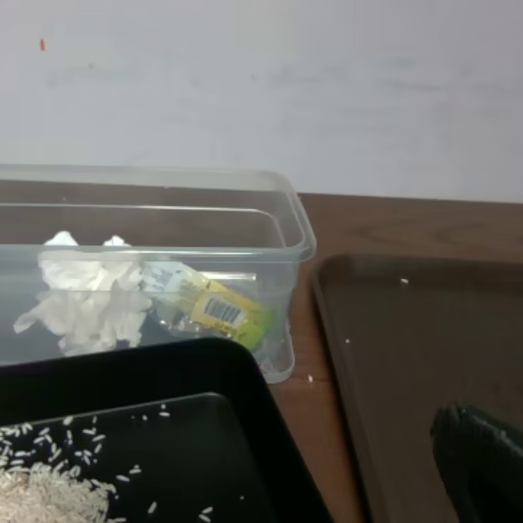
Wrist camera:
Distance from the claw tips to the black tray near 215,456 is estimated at 0.195 meters.
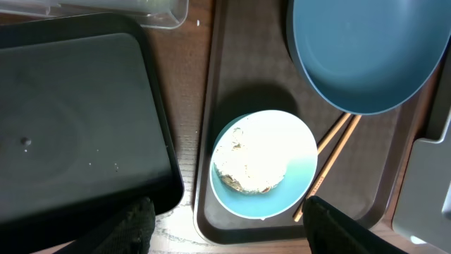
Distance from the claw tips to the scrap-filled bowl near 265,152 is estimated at 0.181 meters.
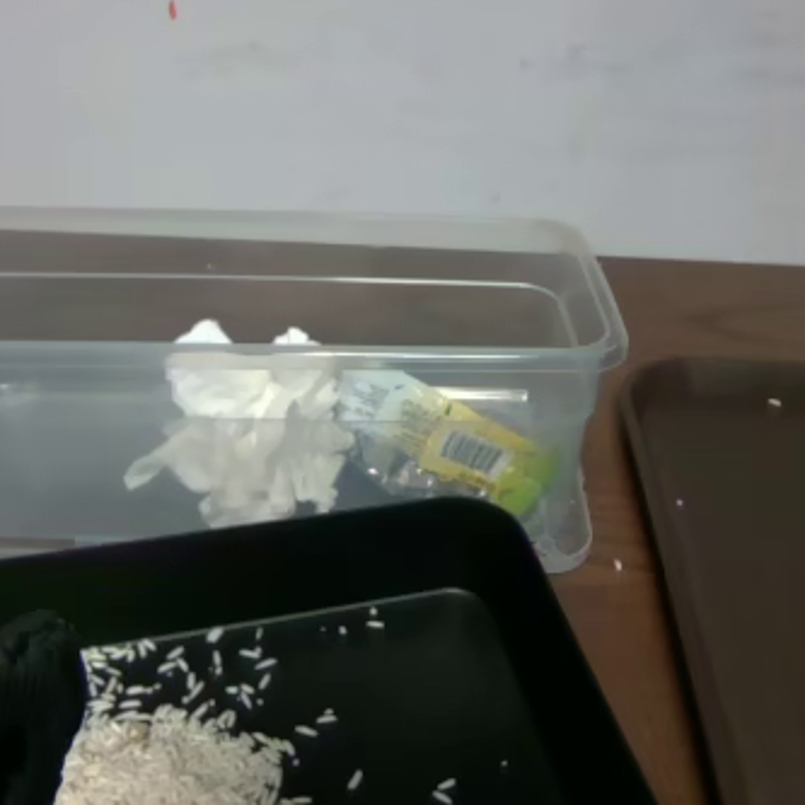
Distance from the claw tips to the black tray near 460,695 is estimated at 0.195 meters.
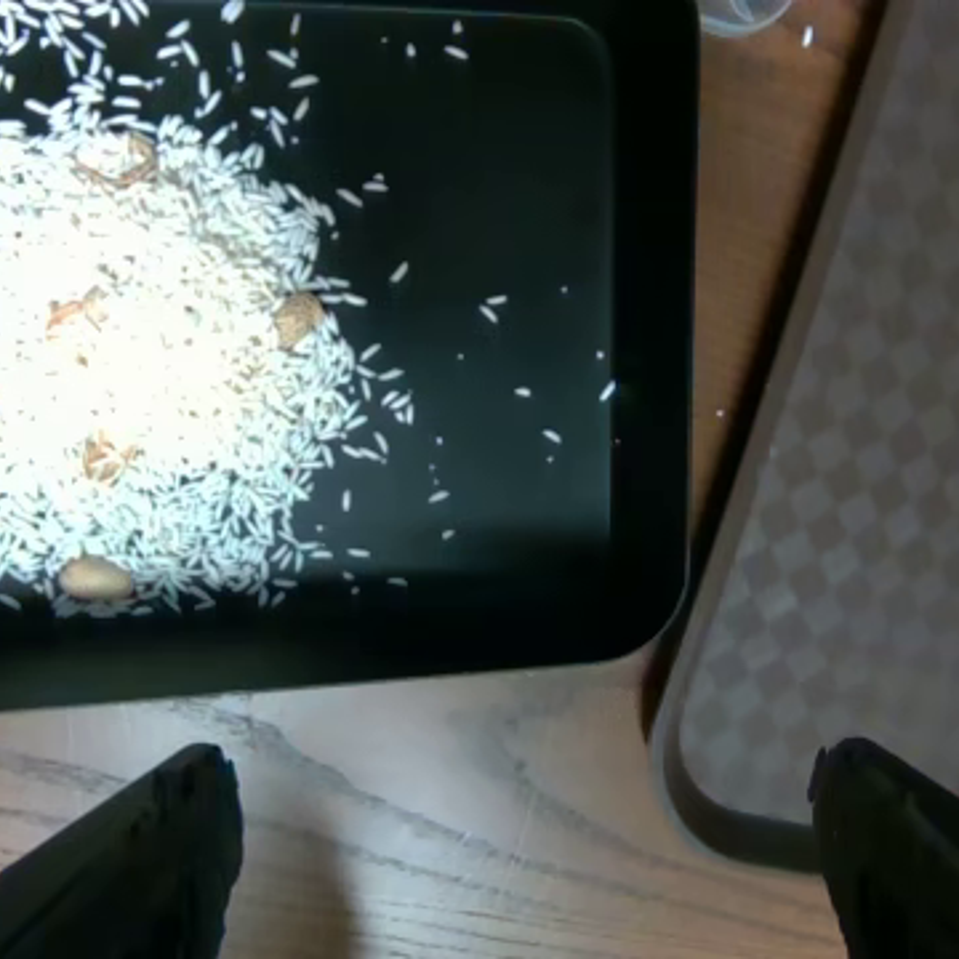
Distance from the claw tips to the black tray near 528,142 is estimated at 0.198 meters.
